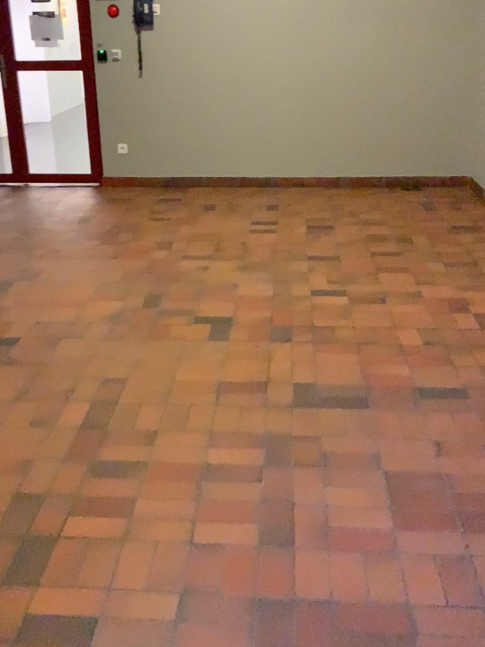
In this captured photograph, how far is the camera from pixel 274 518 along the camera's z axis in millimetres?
2390

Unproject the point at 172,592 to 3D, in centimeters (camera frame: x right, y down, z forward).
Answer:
(-19, 73, 210)

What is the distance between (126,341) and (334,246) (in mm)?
1856

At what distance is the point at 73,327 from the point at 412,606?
7.37 feet

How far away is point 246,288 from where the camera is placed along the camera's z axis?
4230 mm

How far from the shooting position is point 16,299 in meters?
4.12

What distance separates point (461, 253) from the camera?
4742 millimetres

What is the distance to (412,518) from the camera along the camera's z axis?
239 cm

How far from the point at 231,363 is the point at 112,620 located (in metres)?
1.52

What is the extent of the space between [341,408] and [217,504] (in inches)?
30.2

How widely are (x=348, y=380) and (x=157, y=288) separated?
1446mm

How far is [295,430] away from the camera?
2871 mm

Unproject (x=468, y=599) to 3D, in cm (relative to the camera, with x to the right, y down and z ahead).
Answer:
(60, 73, 208)

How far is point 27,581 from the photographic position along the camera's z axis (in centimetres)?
213

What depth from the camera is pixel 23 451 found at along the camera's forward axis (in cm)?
273

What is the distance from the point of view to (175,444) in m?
2.78

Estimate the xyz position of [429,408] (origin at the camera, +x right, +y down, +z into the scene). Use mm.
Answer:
(734, 333, 3001)
